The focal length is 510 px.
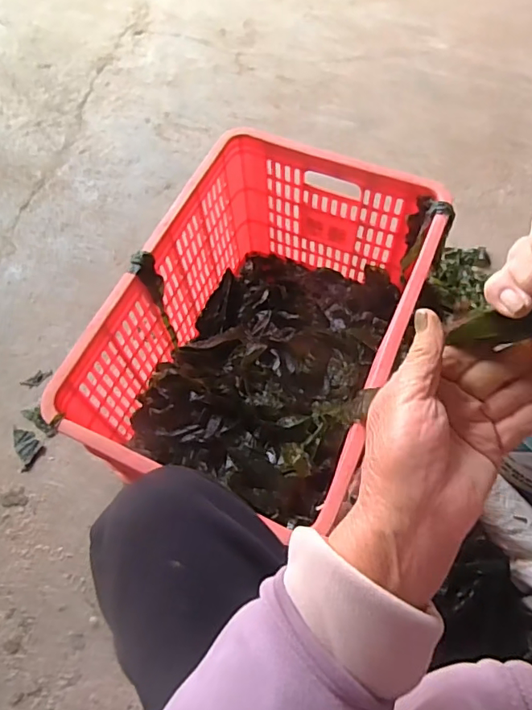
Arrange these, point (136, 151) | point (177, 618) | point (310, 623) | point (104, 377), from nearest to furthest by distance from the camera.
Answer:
point (310, 623) < point (177, 618) < point (104, 377) < point (136, 151)

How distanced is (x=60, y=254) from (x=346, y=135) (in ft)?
2.230

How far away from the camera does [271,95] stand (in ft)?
3.967

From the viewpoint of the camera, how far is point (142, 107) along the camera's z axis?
120.0 centimetres

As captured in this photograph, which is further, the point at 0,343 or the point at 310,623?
the point at 0,343

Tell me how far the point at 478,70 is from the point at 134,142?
2.713 ft

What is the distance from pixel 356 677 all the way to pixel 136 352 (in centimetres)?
56.5

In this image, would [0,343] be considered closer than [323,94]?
Yes

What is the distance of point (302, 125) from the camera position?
1.160 metres

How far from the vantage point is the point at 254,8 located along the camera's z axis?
1370 millimetres

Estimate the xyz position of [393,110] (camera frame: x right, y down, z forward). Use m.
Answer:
(0.295, -0.564, 1.147)

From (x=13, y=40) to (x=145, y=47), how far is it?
0.399 m

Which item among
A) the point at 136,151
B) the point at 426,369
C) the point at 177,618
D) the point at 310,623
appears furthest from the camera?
the point at 136,151

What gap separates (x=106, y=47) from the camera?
1.322 m

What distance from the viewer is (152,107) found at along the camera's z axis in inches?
47.17

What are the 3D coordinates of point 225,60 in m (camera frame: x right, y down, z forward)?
(-0.104, -0.757, 1.264)

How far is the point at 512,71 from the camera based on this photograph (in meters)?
1.161

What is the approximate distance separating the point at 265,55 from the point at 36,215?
715 mm

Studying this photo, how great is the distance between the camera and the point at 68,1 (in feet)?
4.646

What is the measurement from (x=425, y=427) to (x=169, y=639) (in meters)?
0.276

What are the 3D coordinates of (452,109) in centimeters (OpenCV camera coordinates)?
(41.8, -55.0, 111.7)

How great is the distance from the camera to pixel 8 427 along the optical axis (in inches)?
33.46

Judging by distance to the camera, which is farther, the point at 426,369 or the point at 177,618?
the point at 177,618
